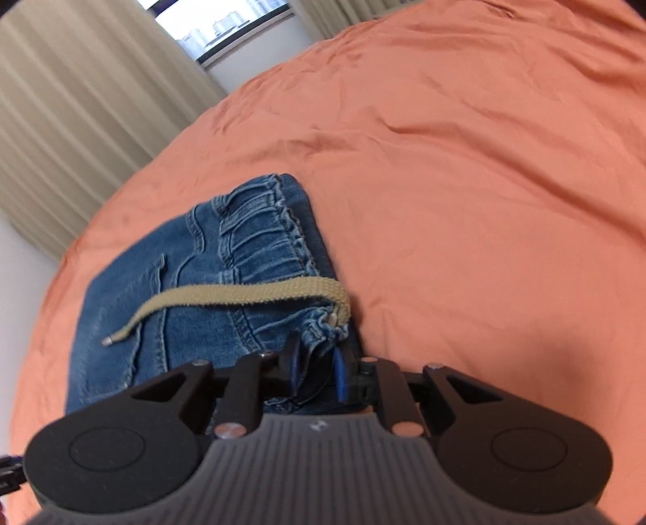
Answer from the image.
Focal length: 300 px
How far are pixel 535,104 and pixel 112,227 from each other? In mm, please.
721 mm

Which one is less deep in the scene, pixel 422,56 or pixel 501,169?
pixel 501,169

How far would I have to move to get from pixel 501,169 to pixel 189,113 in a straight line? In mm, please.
1220 mm

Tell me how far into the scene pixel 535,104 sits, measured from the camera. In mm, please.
181 mm

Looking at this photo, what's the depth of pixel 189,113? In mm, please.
1010 mm

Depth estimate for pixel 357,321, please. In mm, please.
164 mm

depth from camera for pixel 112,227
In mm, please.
520 mm

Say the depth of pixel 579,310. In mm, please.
109 mm

